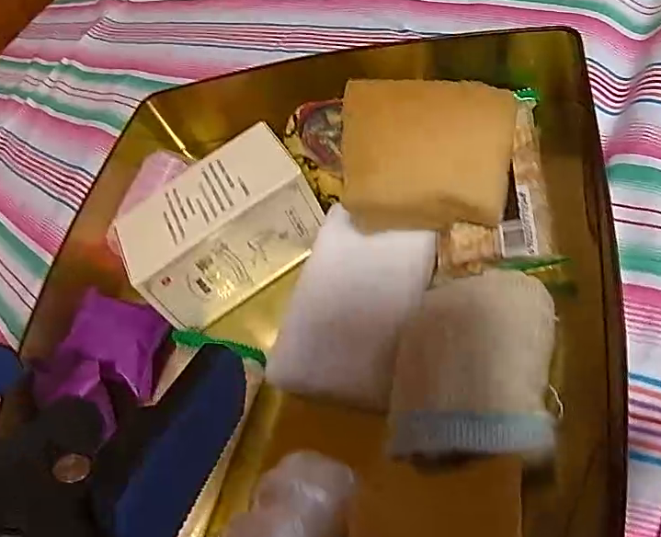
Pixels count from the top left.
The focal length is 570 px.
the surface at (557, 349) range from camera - 215 mm
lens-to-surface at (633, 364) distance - 199 mm
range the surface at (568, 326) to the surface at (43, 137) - 513 mm
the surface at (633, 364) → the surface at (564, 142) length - 127 mm
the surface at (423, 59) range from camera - 286 mm
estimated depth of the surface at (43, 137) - 513 mm
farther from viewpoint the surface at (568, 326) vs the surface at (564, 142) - The surface at (564, 142)
